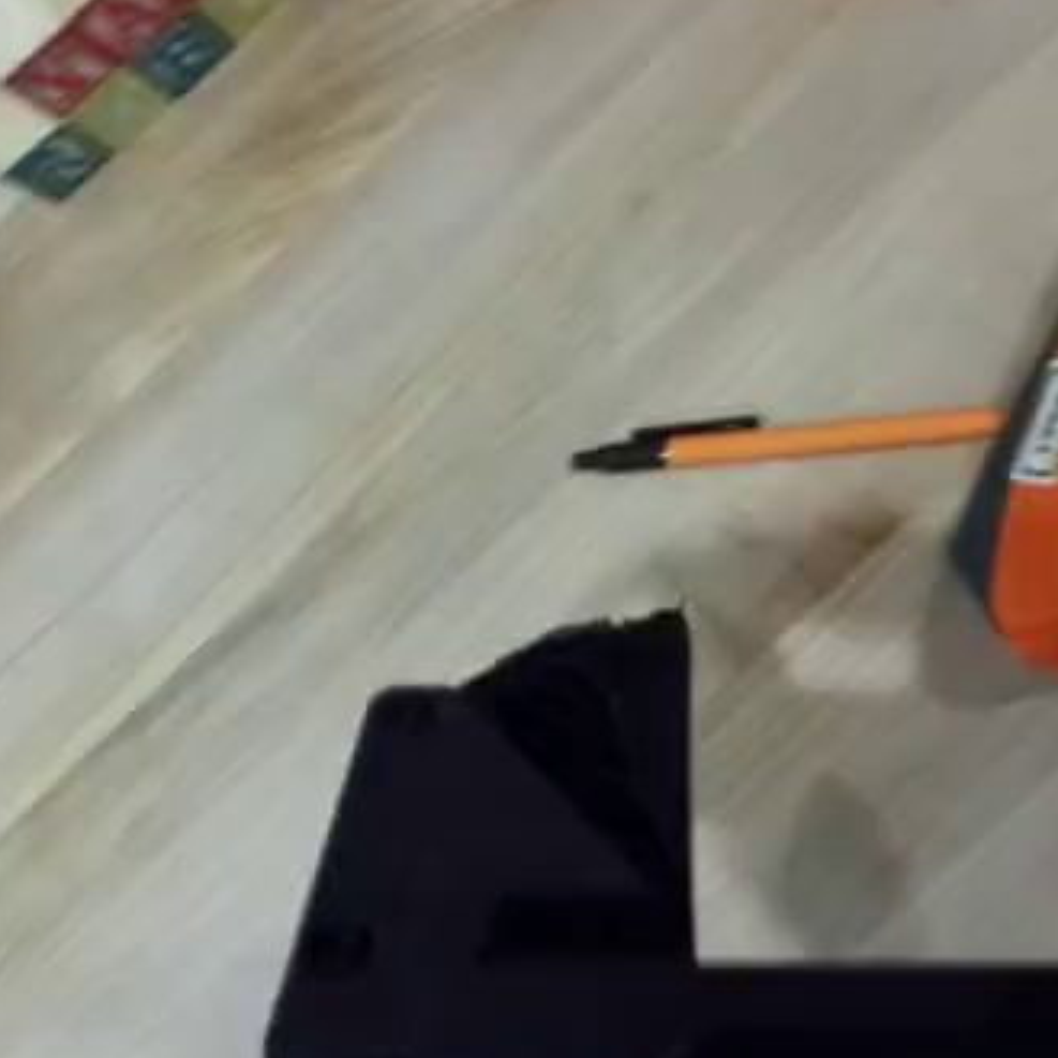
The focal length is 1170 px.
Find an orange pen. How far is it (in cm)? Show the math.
Position in the image: (799, 442)
Edge pixels: (573, 455), (1002, 416)
Size in pixels = sqrt((1002 - 573)**2 + (455 - 416)**2) = 431 px
True size ~ 14.3 cm
Distance from the camera = focal length * true size / size in pixels = 1170 * 14.3 / 431 = 38.8 cm
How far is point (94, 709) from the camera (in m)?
0.425
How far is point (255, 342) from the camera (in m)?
0.427
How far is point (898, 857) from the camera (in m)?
0.377
